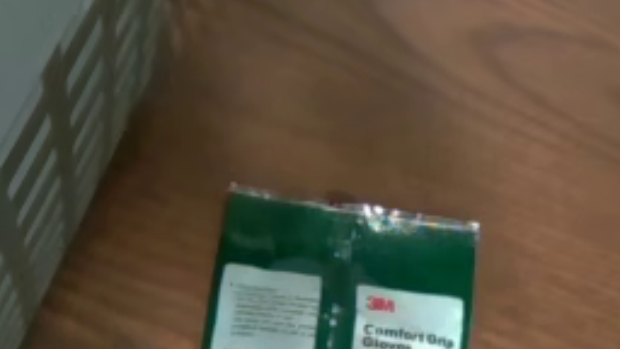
<question>Find out if point (405, 1) is farther than 50 inches from the camera
Return a boolean.</question>
<answer>False</answer>
<question>Estimate the distance between the camera and point (345, 325).</question>
<answer>In camera coordinates, point (345, 325) has a depth of 16.2 inches.</answer>
<question>Does the camera see point (381, 47) at a greater distance than point (18, 42)? Return a boolean.</question>
<answer>True</answer>
<question>Could you estimate how far point (349, 229) is from the camera?</question>
<answer>The depth of point (349, 229) is 17.3 inches.</answer>
<question>Determine the distance from point (405, 1) to point (349, 229).</question>
<answer>The estimated distance from point (349, 229) to point (405, 1) is 6.6 inches.</answer>
<question>How far apart are point (473, 318) and point (381, 47) in real space, point to point?</question>
<answer>The vector from point (473, 318) to point (381, 47) has a length of 7.1 inches.</answer>
